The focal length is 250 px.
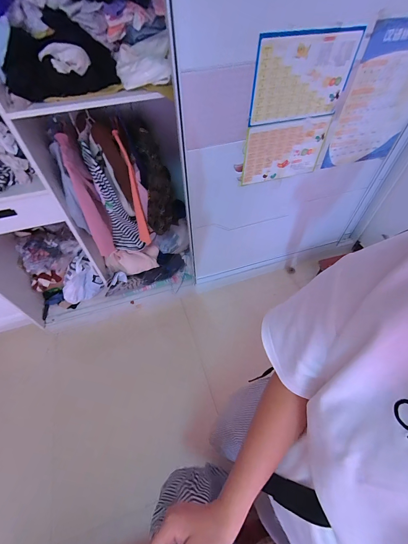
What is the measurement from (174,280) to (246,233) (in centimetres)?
57.1

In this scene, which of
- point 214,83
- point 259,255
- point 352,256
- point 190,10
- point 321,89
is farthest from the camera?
point 259,255

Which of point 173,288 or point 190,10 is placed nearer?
point 190,10

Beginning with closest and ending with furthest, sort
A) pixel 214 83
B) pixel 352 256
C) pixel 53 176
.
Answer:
pixel 352 256
pixel 214 83
pixel 53 176

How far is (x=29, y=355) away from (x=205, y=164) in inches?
76.95

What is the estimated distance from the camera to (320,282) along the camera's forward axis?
10.92 inches

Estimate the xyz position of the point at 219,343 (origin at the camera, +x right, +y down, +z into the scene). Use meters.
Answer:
(0.117, 0.520, 1.822)

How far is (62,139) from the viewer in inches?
40.74

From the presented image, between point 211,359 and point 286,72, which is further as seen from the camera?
point 211,359

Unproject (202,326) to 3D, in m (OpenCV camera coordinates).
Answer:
(-0.009, 0.396, 1.803)

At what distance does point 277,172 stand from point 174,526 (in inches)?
47.52

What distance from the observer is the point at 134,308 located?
1621 millimetres

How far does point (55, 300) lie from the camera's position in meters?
1.582

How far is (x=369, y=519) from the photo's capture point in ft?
0.728

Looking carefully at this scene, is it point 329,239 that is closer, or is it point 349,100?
point 349,100

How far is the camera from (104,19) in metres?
0.835

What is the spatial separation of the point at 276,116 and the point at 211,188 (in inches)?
14.85

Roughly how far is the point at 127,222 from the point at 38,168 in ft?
1.483

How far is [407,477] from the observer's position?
0.183 meters

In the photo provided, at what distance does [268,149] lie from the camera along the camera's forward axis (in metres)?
1.049

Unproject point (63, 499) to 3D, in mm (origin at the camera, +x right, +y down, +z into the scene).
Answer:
(-706, 1145, 1273)

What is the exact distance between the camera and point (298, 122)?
98.4 centimetres

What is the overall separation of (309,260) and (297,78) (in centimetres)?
118.8
